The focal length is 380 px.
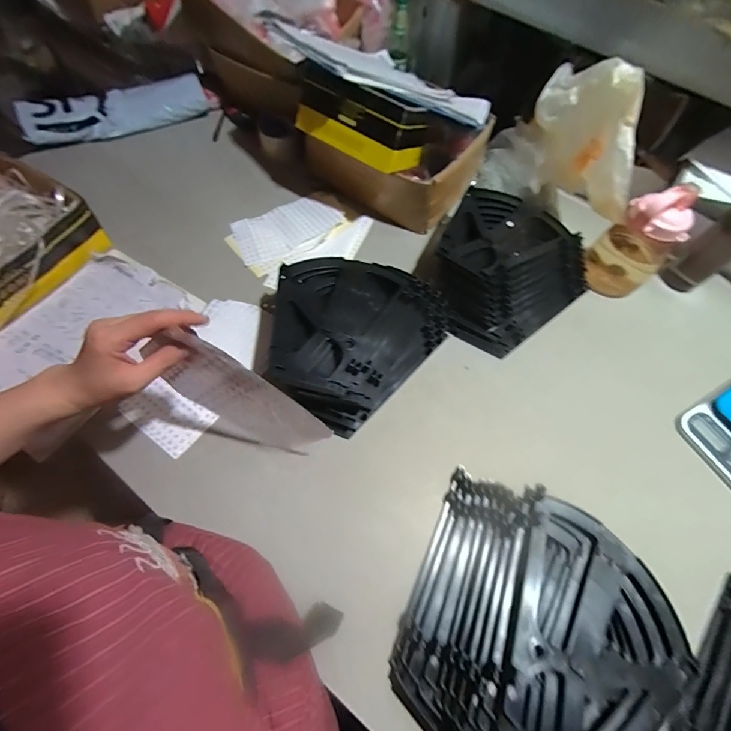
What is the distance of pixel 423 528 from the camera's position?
590mm

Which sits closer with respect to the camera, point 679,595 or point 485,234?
point 679,595

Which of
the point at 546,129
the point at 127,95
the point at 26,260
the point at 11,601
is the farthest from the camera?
the point at 127,95

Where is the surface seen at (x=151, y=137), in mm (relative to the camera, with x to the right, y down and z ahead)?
(-532, -567, 944)

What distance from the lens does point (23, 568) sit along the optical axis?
22.2cm

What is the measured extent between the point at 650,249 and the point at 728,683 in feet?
2.081

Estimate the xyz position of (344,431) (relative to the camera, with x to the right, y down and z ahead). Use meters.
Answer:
(-0.032, 0.100, 0.579)

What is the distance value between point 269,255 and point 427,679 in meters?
0.690

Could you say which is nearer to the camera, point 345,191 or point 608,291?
point 608,291

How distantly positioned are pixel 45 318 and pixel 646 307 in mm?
1097

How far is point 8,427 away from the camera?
1.210ft

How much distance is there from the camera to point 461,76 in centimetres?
107.9

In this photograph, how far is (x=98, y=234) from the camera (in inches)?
27.21

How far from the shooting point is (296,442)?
0.520m

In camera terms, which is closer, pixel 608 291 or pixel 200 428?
pixel 200 428

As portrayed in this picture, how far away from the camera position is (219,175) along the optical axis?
37.39 inches

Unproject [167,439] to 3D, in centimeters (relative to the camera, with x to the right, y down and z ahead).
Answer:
(-29.2, 10.8, 56.0)

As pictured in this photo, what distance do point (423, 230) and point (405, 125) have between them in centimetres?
20.5

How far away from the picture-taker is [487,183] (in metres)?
0.810

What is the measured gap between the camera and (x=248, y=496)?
1.838 feet

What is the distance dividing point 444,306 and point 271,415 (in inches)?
13.61

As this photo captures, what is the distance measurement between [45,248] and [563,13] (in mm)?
977

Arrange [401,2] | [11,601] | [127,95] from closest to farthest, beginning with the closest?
1. [11,601]
2. [401,2]
3. [127,95]
